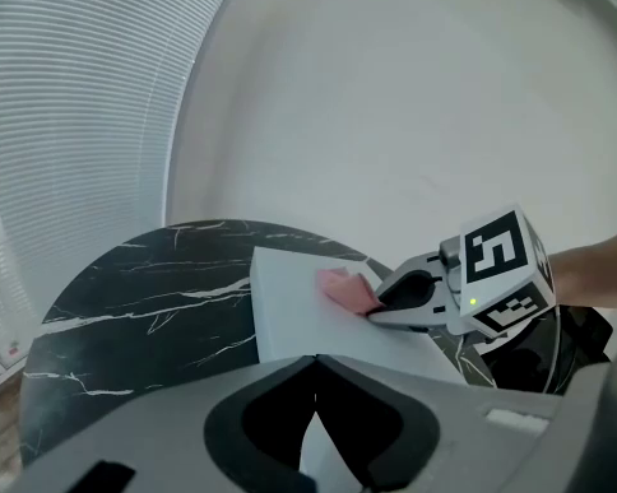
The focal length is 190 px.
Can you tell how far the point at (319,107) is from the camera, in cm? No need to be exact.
80
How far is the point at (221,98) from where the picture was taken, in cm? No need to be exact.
87
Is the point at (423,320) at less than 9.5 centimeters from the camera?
no
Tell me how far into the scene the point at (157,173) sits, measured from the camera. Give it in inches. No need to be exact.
31
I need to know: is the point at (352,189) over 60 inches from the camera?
no
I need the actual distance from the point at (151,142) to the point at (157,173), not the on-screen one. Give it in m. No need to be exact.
0.16
